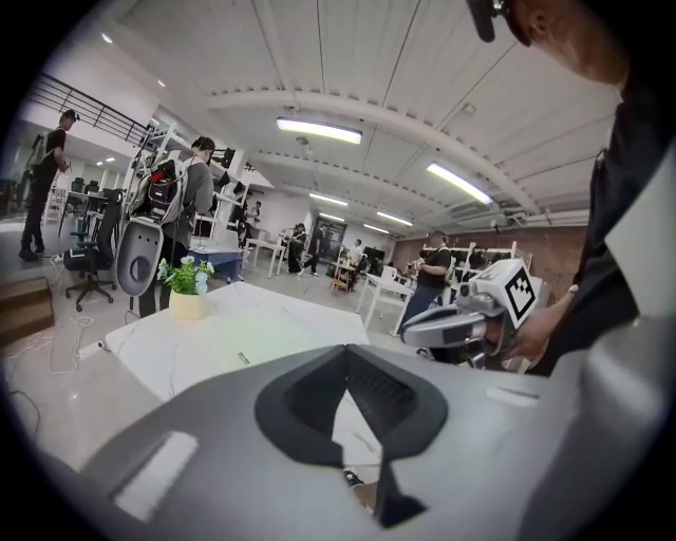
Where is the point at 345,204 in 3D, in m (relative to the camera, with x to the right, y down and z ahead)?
(0.129, -1.930, 4.630)

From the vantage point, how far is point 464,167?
6.174 ft

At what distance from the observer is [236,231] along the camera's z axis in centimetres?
280.5

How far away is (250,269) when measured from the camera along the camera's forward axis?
358.2cm

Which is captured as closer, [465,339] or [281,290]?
[465,339]

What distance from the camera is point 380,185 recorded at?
3470 millimetres

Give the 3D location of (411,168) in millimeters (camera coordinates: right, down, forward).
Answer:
(1306, -1865, 2553)

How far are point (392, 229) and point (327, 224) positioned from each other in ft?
6.658

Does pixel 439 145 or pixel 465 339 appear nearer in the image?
pixel 465 339

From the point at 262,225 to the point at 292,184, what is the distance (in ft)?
5.410

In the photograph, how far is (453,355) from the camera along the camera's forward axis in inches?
7.52

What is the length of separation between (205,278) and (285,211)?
4.923 metres

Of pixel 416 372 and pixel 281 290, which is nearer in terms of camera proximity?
pixel 416 372

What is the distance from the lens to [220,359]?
0.292 meters

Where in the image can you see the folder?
(260, 332)

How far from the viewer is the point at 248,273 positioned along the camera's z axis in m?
3.311

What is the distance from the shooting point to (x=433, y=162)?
68.18 inches

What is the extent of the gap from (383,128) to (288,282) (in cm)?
347.2
